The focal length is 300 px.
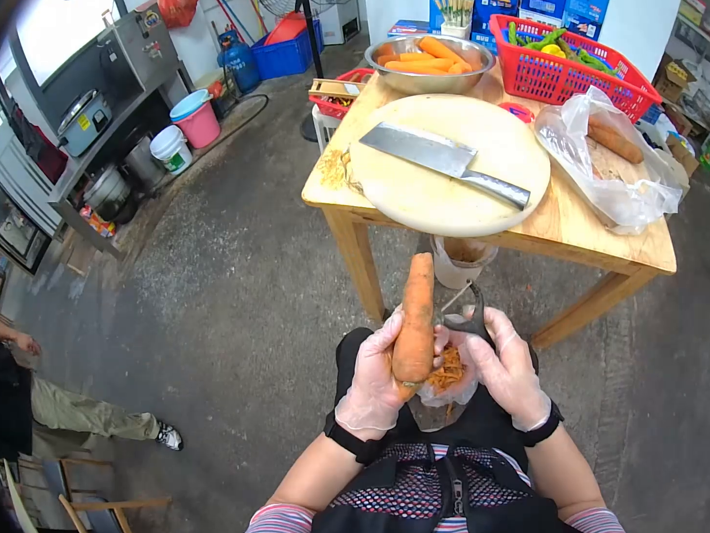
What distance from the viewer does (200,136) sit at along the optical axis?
1690 mm

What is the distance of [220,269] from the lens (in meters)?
1.338

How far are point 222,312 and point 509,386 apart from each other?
1223 mm

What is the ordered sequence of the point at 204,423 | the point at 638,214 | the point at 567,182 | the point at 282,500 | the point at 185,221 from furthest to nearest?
1. the point at 185,221
2. the point at 204,423
3. the point at 567,182
4. the point at 638,214
5. the point at 282,500

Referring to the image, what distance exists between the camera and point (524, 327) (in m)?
1.099

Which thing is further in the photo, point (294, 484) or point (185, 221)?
point (185, 221)

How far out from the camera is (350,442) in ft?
1.002

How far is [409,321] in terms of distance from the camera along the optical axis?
333 mm

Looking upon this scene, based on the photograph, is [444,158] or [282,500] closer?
[282,500]

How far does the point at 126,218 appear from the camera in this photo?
1.353 metres

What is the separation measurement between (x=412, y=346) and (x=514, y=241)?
0.334 m

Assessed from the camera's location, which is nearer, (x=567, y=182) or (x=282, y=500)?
(x=282, y=500)

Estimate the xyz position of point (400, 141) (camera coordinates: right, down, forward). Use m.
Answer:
(0.078, -0.229, 0.508)

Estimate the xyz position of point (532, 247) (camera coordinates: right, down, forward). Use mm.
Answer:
(334, -38, 496)

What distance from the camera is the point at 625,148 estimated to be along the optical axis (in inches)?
17.50

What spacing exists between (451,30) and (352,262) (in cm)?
75.1

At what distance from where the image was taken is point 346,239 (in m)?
0.666

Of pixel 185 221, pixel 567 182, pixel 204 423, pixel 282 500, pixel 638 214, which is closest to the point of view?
pixel 282 500

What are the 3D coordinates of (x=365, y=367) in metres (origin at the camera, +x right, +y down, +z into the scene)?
(0.010, 0.114, 0.323)

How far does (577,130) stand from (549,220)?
195 mm

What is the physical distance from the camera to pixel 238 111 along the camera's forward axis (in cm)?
195.9

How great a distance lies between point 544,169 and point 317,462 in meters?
0.566

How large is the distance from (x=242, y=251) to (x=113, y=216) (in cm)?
90.7
